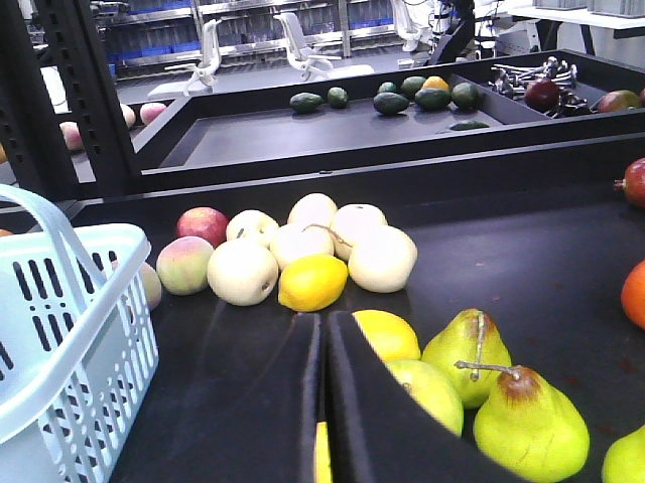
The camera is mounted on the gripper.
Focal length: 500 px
Which is nearer to the camera, would you say: the spot at pixel <481, 169> or the spot at pixel <537, 328>?
Answer: spot at pixel <537, 328>
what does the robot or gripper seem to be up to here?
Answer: it looks like it's reaching in to pick up a piece of fruit, maybe to put it in a basket.
Could you tell me how far apart the yellow lemon @ <313, 283> and the spot at pixel <481, 169> really are in mm? Digits only.
Answer: 396
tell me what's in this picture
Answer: a dark gripper reaches over a black surface with pears, lemons and pale round fruit on it, with a light blue basket on the left and more produce on a black tray behind.
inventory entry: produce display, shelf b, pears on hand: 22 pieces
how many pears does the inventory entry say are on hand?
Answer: it says 22 pieces are on hand.
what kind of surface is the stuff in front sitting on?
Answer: it's all on a flat, dark surface that looks like a black display table or tray.
